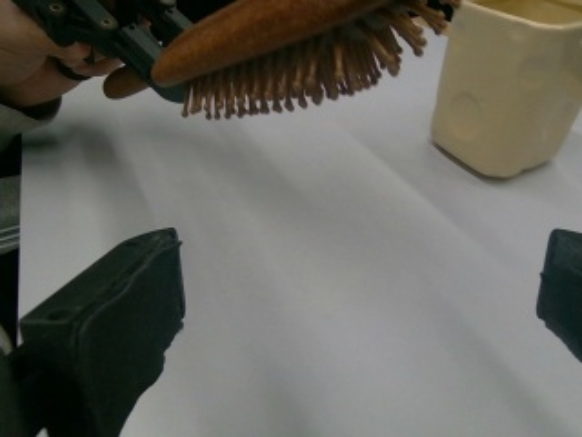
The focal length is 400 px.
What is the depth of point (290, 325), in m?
0.204
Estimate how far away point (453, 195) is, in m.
0.283
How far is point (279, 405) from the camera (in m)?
0.174
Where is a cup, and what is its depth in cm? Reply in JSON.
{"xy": [530, 46], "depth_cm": 22.5}
